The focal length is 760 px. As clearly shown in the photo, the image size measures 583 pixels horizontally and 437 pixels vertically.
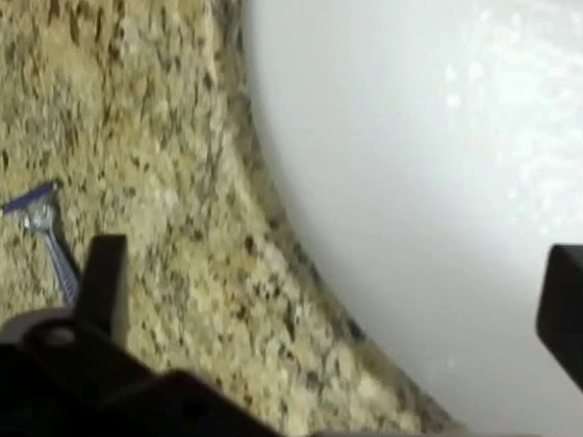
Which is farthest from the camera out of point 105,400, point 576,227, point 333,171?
point 333,171

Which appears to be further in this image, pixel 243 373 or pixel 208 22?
pixel 243 373

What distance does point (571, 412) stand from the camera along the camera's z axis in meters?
0.294

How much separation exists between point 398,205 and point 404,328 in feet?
0.176

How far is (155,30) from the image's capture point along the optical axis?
357 mm

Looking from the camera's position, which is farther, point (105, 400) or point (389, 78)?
point (389, 78)

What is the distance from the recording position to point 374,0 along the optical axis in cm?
32.0

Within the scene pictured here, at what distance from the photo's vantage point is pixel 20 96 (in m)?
0.462

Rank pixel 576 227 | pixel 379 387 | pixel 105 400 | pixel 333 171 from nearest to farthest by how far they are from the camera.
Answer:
pixel 105 400 < pixel 576 227 < pixel 379 387 < pixel 333 171

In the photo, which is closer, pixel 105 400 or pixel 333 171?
pixel 105 400

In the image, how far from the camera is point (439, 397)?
1.053 ft

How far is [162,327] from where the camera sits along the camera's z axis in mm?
413

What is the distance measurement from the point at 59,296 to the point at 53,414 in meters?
0.396

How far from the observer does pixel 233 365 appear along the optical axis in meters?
0.379

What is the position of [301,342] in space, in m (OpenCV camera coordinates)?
(0.004, 0.054, 0.340)

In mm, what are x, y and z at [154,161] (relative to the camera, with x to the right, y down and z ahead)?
(-70, -29, 383)

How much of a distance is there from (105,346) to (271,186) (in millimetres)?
245

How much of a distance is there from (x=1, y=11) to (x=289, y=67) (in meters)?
0.216

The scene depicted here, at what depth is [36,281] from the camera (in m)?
0.505

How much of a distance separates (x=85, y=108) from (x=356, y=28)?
0.167 meters

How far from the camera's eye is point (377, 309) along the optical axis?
13.47 inches

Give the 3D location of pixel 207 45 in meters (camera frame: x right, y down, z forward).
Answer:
(-0.038, -0.078, 0.336)

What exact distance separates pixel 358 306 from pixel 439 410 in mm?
54
